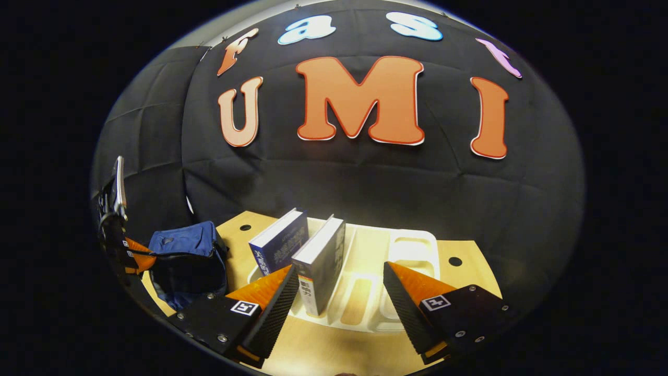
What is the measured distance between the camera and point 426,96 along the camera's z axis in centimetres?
31.7

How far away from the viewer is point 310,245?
0.767ft

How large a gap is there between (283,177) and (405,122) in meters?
0.448

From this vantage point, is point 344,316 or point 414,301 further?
point 344,316

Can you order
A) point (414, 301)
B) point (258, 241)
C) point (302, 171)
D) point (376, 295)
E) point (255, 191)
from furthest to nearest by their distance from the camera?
point (255, 191) > point (302, 171) > point (376, 295) > point (258, 241) > point (414, 301)

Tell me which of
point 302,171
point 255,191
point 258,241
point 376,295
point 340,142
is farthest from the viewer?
point 255,191

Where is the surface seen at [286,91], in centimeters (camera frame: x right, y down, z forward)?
(-14.8, -34.7, 40.9)

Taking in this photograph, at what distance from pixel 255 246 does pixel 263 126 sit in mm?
451

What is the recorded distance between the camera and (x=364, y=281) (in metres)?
0.389

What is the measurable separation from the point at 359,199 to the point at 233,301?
0.494 metres

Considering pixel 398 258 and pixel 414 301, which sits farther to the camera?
pixel 398 258

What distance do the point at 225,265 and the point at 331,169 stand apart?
1.620 feet

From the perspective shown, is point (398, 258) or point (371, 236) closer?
point (398, 258)

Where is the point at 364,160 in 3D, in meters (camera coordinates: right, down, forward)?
(0.080, -0.102, 0.457)

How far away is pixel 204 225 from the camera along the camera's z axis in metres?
0.431

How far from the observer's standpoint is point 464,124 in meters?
0.315

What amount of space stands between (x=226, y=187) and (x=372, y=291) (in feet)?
2.545

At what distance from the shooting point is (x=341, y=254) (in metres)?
0.355

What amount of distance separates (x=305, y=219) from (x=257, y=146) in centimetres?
38.0

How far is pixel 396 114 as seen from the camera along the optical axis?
35.9 centimetres

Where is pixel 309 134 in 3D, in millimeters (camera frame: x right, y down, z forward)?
(-76, -190, 457)

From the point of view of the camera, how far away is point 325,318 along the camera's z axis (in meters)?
0.268

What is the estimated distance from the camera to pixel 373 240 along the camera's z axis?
37.7 centimetres
